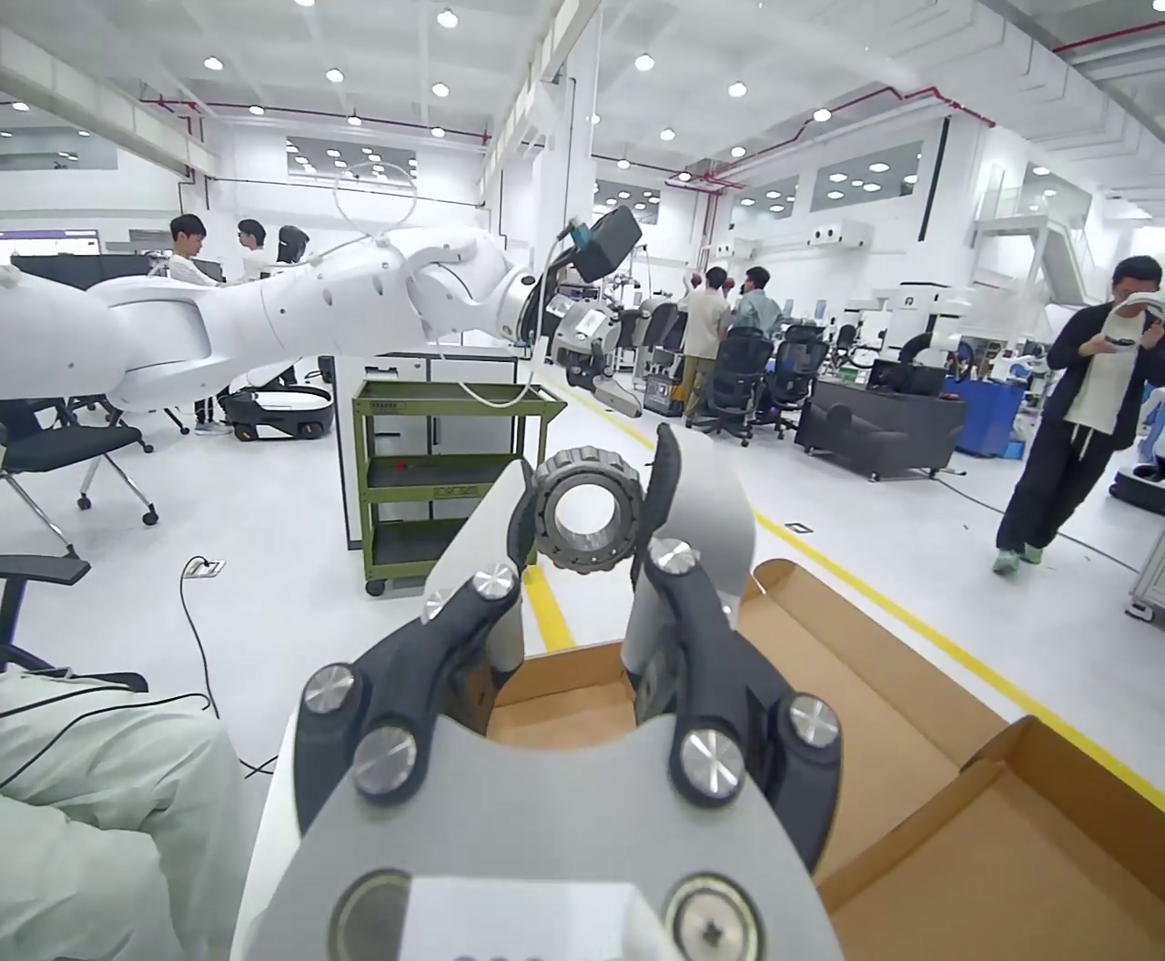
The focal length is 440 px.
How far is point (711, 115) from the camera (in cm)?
496.3
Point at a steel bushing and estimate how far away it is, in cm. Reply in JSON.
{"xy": [572, 469], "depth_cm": 11.9}
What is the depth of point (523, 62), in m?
4.400
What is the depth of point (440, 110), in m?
5.531
